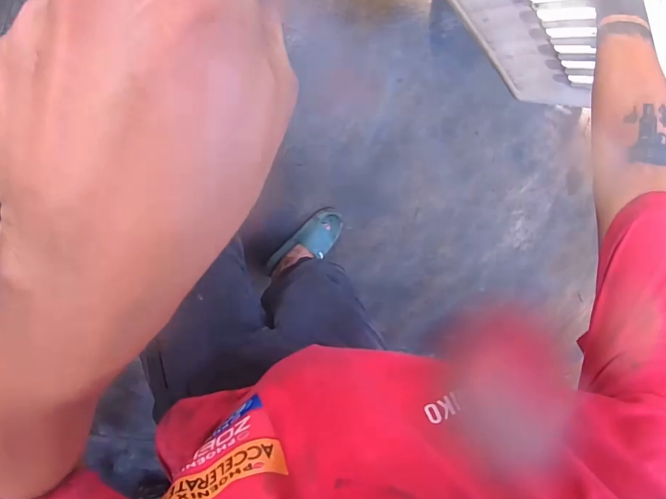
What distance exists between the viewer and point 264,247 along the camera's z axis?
1.222 meters

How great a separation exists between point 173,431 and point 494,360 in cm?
194.4

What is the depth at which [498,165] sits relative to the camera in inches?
56.47

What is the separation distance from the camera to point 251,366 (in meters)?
0.535

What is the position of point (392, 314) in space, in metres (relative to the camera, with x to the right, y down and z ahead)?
(0.214, 0.234, 1.569)

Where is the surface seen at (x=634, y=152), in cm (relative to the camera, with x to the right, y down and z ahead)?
(24.5, -6.4, 29.0)

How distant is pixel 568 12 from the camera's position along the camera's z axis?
1.748 feet

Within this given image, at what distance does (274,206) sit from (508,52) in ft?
2.320

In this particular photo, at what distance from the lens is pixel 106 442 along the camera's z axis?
1.343 meters

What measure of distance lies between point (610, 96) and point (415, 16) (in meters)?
0.852

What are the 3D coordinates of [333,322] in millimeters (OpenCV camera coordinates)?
(2, 118, 712)

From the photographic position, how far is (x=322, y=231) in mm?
1247

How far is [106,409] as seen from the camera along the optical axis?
133.0 centimetres

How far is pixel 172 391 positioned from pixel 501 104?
1260mm

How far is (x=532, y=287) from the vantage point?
6.296 feet

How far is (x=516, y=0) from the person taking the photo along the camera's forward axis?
57.6 centimetres
